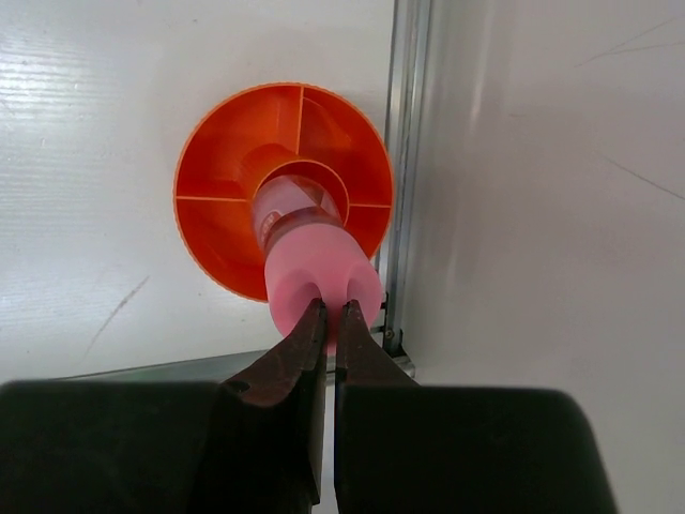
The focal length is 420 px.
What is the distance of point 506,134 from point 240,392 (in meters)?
0.31

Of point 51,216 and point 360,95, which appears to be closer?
point 51,216

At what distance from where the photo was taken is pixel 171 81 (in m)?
0.31

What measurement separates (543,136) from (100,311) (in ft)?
1.22

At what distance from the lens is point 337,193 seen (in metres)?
0.27

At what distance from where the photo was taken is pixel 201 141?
27.2 cm

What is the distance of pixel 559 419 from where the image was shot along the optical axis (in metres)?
0.03

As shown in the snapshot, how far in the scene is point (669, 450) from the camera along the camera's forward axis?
0.22 meters

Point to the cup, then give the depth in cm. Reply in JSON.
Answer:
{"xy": [214, 225], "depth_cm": 28.7}

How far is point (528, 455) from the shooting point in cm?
3.0

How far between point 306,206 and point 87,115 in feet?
0.71

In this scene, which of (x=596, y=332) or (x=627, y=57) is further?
(x=596, y=332)

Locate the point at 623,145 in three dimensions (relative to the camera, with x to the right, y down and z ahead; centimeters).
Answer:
(15.0, -6.0, 22.9)

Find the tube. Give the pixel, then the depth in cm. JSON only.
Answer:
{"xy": [316, 268], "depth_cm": 15.1}

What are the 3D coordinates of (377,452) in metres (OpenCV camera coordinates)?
(0.002, 0.014, 0.030)

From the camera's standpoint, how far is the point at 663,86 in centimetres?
20.8

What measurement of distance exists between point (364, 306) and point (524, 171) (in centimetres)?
20.6

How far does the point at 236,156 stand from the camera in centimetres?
31.8

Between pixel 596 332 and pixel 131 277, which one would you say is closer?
pixel 596 332
